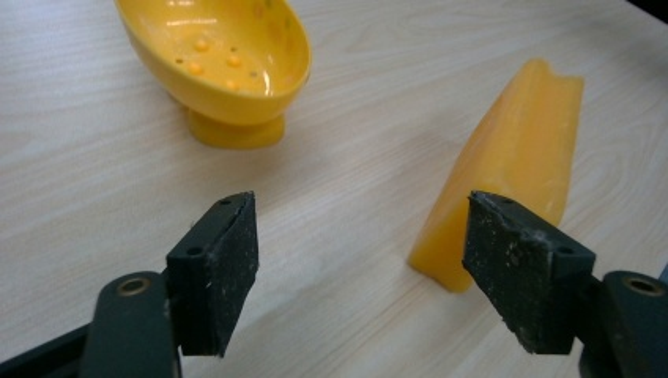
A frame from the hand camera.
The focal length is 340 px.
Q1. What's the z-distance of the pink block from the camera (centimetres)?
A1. No pink block in view

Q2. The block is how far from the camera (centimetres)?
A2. About 13.5 cm

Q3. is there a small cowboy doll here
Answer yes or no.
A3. No

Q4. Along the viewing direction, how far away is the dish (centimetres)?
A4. About 18.6 cm

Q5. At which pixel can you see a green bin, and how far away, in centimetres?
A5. Green bin not found

